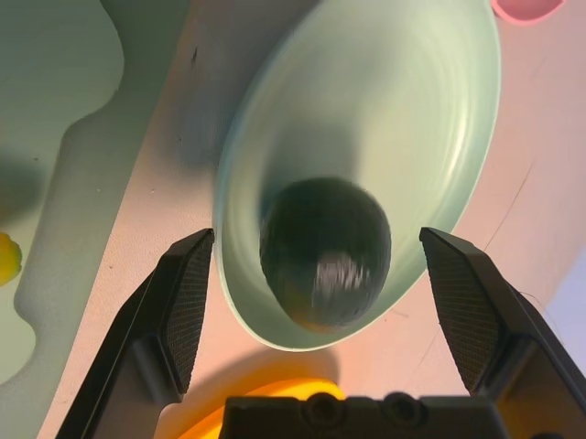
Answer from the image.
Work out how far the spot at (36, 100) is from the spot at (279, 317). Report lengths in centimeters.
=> 15.1
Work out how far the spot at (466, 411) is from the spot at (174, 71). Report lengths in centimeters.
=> 12.4
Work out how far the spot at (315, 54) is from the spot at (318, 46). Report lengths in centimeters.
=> 0.3
